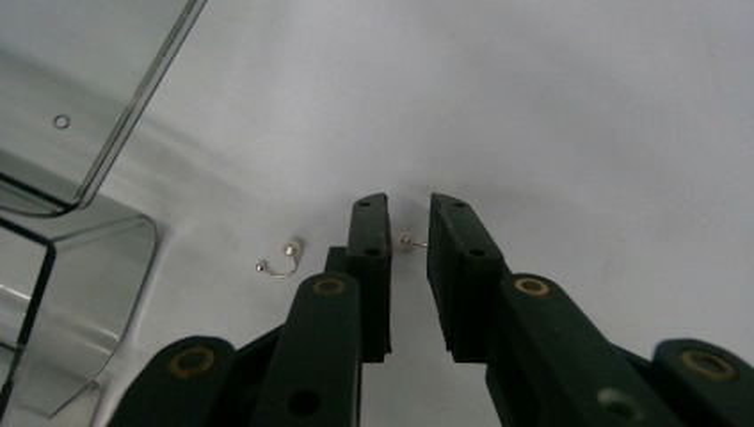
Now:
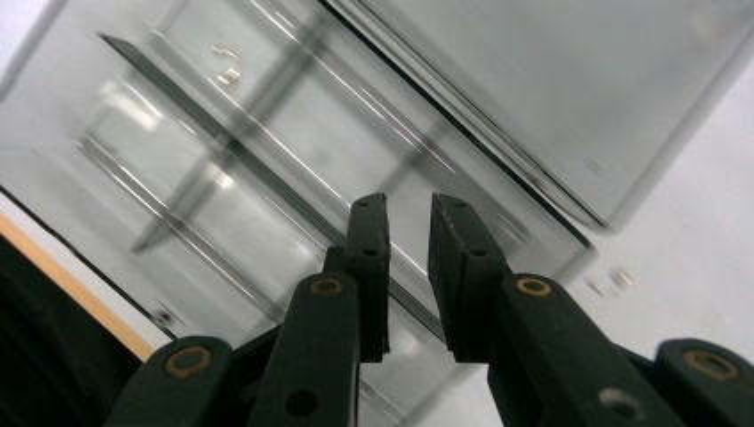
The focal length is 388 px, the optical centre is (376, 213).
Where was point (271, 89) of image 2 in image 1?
out of view
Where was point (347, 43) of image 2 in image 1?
out of view
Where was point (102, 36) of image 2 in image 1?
out of view
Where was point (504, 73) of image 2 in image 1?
[36, 28]
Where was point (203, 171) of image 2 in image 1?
out of view
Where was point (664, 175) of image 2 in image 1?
[295, 100]
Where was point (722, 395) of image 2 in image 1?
on the gripper
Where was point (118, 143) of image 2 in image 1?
out of view
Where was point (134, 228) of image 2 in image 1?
out of view
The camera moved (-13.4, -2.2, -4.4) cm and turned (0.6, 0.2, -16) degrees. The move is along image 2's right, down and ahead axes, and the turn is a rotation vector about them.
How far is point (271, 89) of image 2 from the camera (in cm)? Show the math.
In image 1: out of view, so can't triangulate
Estimated depth ≈ 16.5 cm
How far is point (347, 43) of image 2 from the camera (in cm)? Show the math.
In image 1: out of view, so can't triangulate
Estimated depth ≈ 16.0 cm
